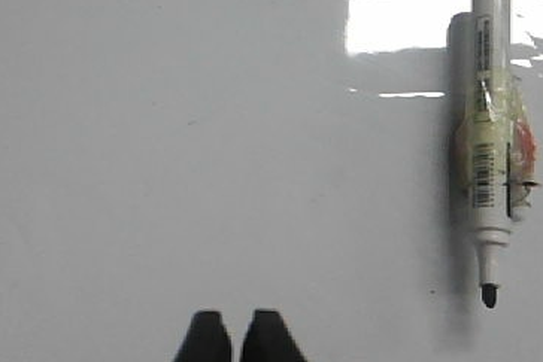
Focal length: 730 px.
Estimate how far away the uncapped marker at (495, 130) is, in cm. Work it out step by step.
True span ≈ 1.4 cm
Edges: (470, 130), (512, 130)
Span in pixels = 512 - 470 = 42 px
Distance = focal length * true span / span in pixels = 730 * 1.4 / 42 = 24.3 cm
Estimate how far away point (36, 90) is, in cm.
29.9
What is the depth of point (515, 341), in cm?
26.5
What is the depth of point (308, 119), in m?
0.29
